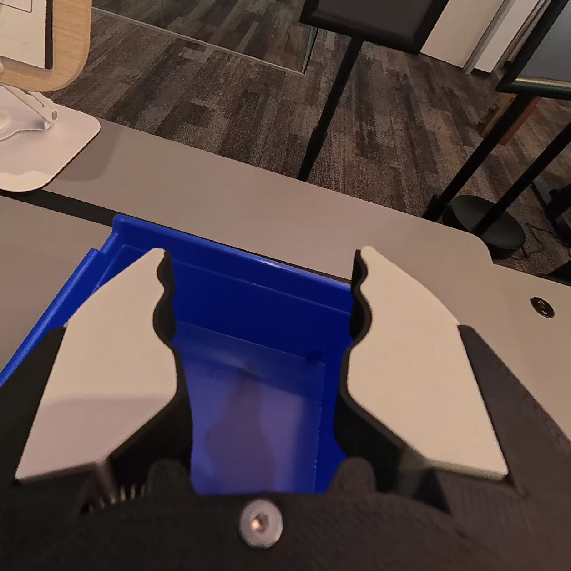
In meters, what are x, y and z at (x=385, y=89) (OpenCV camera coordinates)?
(0.733, -1.469, 2.699)

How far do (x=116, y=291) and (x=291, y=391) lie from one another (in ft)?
0.802

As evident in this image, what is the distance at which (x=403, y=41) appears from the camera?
687 mm

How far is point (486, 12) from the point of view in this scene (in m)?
3.126

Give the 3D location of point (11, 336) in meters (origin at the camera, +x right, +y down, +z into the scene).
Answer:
(-0.220, 0.039, 0.283)

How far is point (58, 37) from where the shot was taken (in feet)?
0.848

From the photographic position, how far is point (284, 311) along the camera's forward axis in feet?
0.991

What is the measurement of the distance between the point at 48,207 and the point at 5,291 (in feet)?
0.349

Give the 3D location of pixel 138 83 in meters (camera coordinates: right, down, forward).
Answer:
(-0.791, -1.084, 1.860)

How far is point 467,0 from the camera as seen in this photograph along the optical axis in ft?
10.048

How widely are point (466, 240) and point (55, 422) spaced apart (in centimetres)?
56.1

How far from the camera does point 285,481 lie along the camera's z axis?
280 mm

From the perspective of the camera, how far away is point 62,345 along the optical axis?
0.083 metres

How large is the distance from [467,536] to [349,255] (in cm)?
40.4

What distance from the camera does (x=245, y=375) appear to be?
0.318m

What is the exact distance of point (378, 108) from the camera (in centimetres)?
245.0
